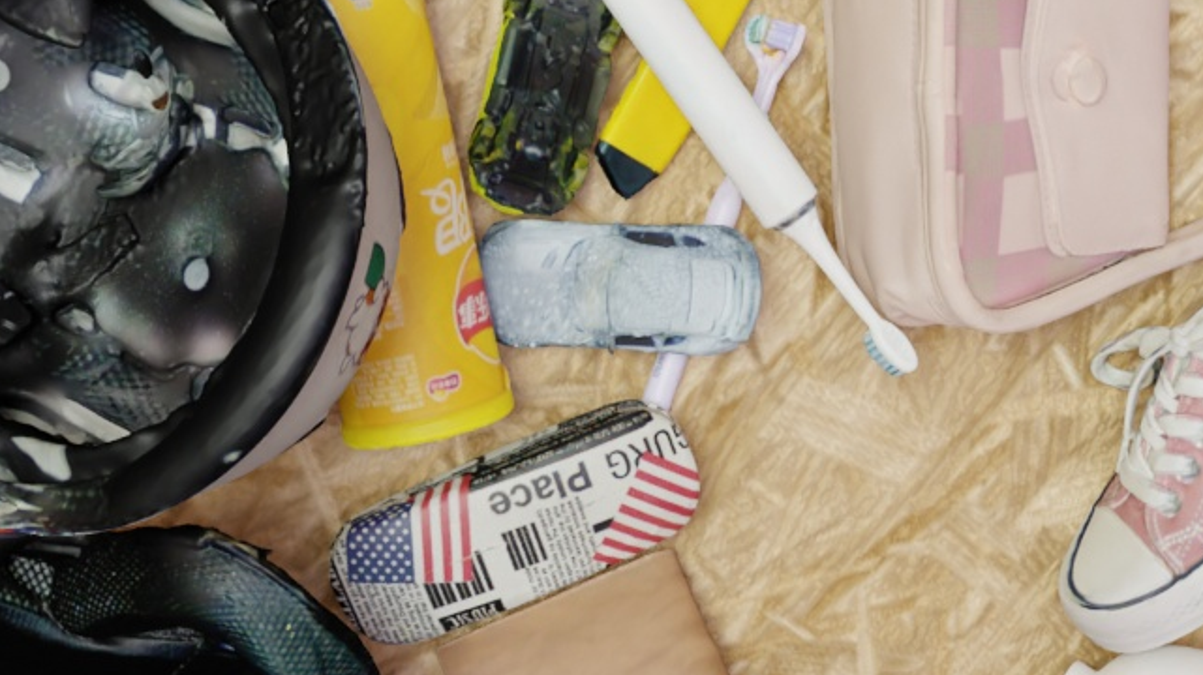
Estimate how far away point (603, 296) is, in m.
0.691
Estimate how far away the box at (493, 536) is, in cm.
73.2
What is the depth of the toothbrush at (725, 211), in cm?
72.9
